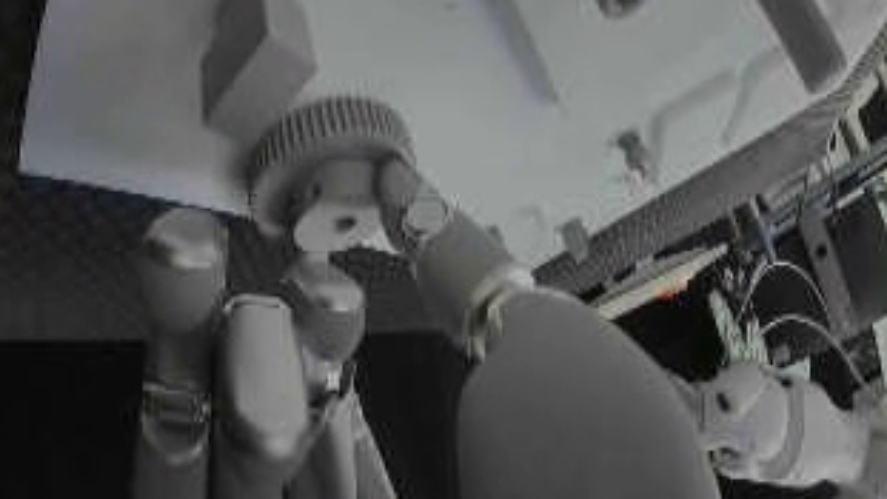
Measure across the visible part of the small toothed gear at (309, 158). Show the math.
Physical span ≈ 4.8 cm
Edge pixels: (250, 193), (391, 112)
Span in pixels = √((391 − 250)² + (193 − 112)²) = 163 px
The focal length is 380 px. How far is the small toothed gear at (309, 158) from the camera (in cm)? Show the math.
Depth = focal length × physical span ÷ span in pixels = 380 × 4.8 ÷ 163 = 11.2 cm
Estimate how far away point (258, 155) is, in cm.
11.0
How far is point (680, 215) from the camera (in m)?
0.434
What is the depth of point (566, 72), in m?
0.109
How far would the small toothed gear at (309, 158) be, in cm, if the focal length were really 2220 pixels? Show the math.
Depth = focal length × physical span ÷ span in pixels = 2220 × 4.8 ÷ 163 = 65.4 cm
